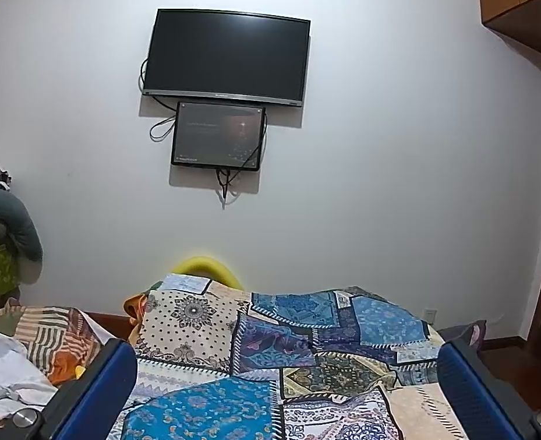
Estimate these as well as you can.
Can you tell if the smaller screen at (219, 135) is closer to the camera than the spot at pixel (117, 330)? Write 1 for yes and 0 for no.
0
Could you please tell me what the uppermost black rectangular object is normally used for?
It is a television, normally used for watching programmes and videos.
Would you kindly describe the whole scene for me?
A patchwork cover in blue, cream and other colours is spread out in the foreground, with a striped cloth and white fabric to its left and a curved yellow object behind it. On the pale wall above, a television hangs over a smaller dark panel with loose black cables. Two blue gripper fingers reach in from the lower corners, and part of a brown cabinet shows at the top right.
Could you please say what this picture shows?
The picture shows a room with a colourful patchwork cover in front of a pale wall that has a television mounted on it.
